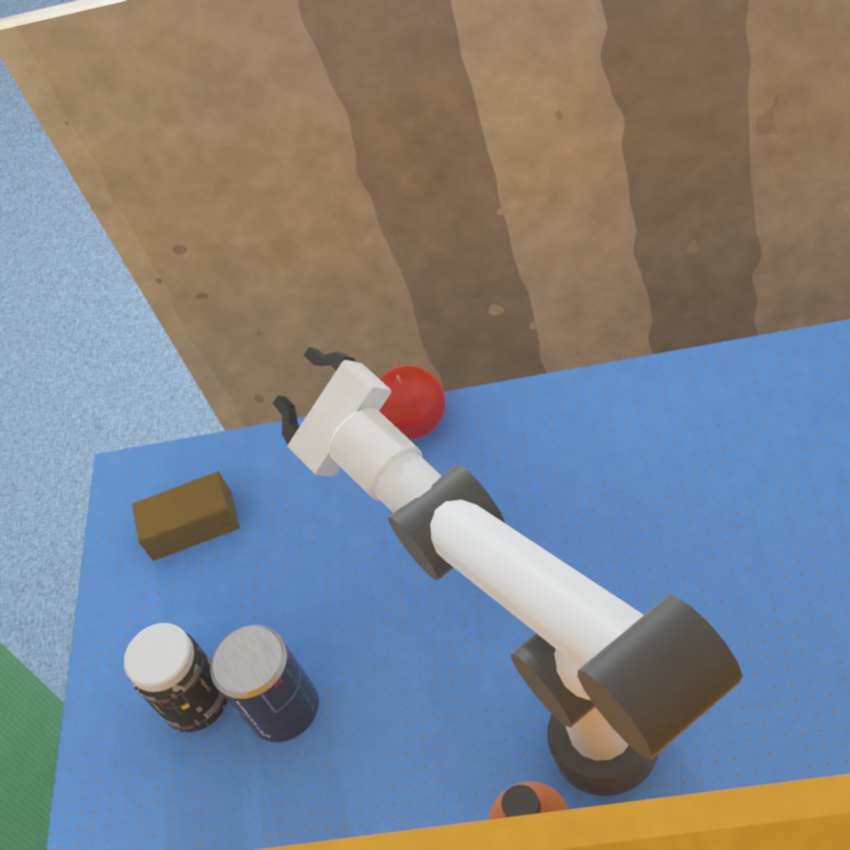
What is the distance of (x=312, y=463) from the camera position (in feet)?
4.418

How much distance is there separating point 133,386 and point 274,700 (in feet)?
4.626

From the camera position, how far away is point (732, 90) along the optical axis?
1.640 m

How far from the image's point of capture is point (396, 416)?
1449 millimetres

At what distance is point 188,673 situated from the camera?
4.221 feet

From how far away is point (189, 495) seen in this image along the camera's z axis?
4.827ft

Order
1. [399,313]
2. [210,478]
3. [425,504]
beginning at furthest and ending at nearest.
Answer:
[399,313] → [210,478] → [425,504]

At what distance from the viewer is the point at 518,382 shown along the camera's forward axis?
1.513 metres

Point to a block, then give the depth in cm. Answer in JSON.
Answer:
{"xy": [185, 516], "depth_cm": 145.6}

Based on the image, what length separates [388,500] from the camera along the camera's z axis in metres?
1.287

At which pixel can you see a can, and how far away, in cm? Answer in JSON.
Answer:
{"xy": [264, 683], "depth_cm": 124.0}

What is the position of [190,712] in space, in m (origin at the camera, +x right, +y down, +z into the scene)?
(-0.225, 0.276, 1.317)

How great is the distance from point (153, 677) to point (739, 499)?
1.948 ft

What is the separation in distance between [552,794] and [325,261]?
3.020 feet

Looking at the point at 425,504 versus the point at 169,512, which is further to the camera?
the point at 169,512

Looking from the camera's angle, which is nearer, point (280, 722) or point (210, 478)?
point (280, 722)

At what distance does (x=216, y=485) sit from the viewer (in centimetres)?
147.0

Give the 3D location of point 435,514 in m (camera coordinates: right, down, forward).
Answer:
(0.010, 0.081, 1.242)

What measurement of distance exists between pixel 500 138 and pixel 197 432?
0.998m
